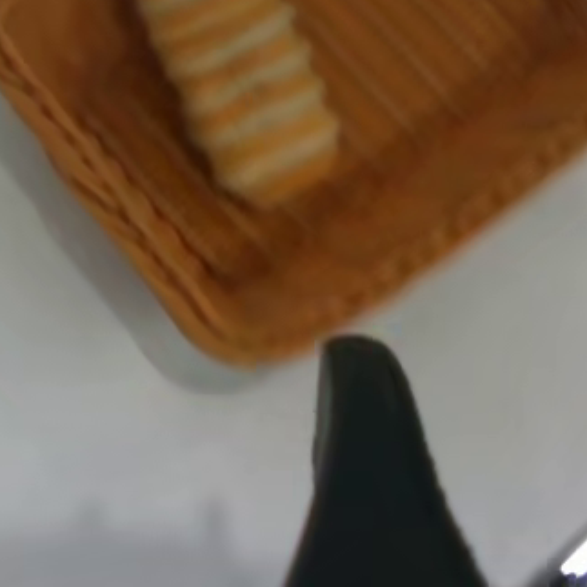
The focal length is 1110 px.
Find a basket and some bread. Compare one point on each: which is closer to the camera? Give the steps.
Basket: at (86, 106), depth ~ 54.0 cm
Bread: at (228, 39), depth ~ 47.1 cm
Compare the depths: 47.1 < 54.0
Closer to the camera: bread
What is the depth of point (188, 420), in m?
0.497
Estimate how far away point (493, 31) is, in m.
0.556
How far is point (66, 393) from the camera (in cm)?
49.9
